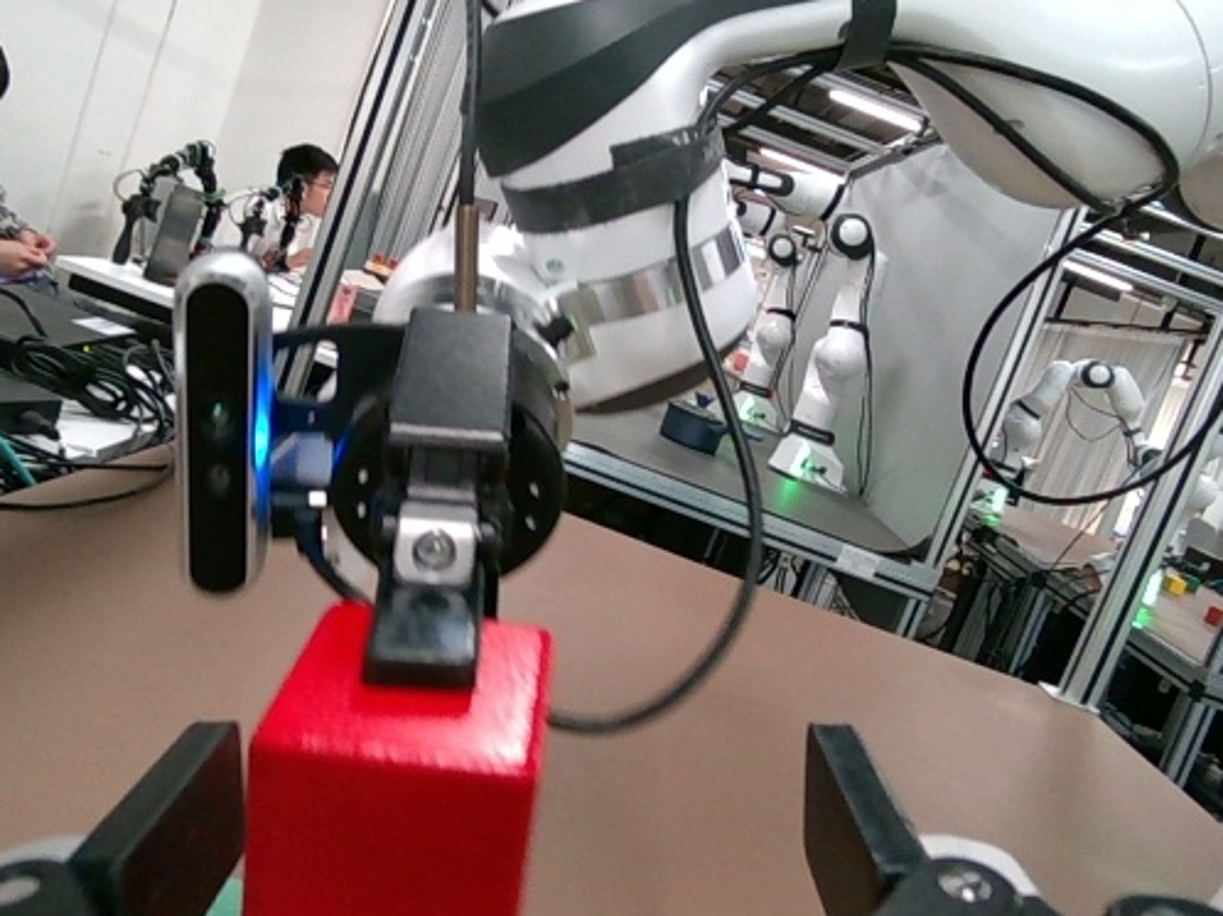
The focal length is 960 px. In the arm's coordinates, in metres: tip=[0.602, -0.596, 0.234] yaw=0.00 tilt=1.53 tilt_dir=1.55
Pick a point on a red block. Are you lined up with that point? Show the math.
Red block: at (391, 799)
Where the gripper would land if lowered straight down: (492, 836)
Error right in the picture: about -0.019 m
Error up in the picture: about 0.003 m
Picture right, in the arm's axes = (cos(yaw), sin(yaw)) = (cos(0.00), sin(0.00)) = (1.000, 0.000)
Picture up, in the arm's axes = (-sin(yaw), cos(yaw)) = (0.000, 1.000)
Move = error right * picture right + error up * picture up = -0.019 * (1.000, 0.000) + 0.003 * (0.000, 1.000) = (-0.019, 0.003) m
Target = tip + move = (0.602, -0.596) + (-0.019, 0.003) = (0.583, -0.593) m
Length of the move = sqrt((-0.019)^2 + 0.003^2) = 0.019 m
Lined up (within 0.02 m)? 0.019 < 0.02, so yes
